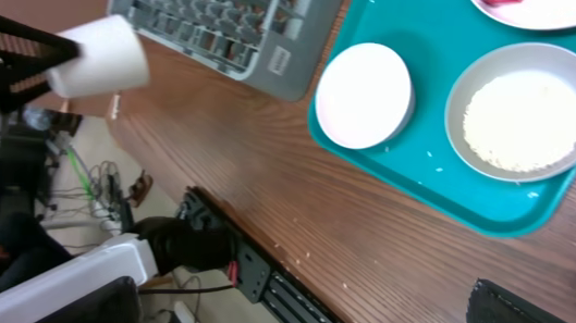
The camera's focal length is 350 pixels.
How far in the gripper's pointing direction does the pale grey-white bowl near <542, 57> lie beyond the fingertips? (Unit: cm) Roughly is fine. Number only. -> 25
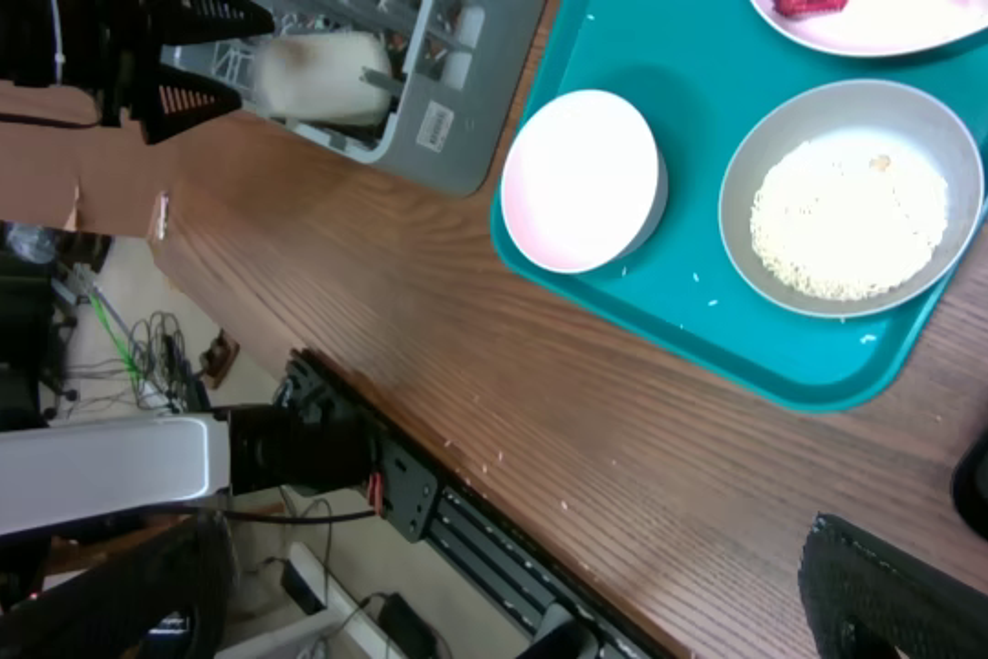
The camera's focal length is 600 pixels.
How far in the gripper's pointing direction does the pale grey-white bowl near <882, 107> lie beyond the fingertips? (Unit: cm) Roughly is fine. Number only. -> 25
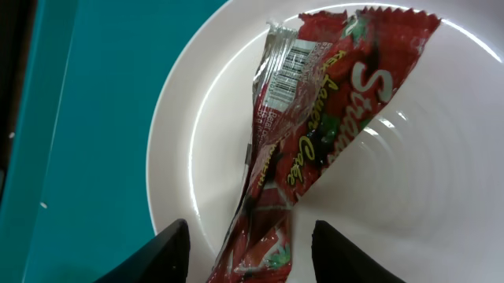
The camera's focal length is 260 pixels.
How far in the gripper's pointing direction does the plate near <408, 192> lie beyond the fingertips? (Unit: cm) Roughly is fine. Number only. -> 2
